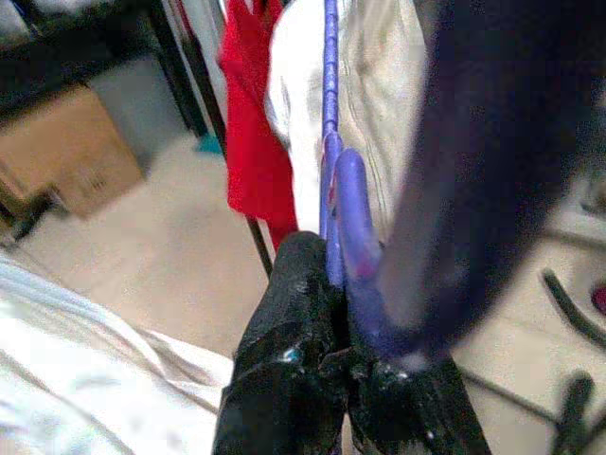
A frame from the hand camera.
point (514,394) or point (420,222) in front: Point (420,222).
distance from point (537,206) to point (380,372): 36 millimeters.
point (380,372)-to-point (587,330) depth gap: 779 millimeters.
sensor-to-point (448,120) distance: 45 millimeters.
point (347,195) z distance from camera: 73 millimeters.
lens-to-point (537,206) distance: 59 millimeters.
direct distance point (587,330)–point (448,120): 1039 millimeters.
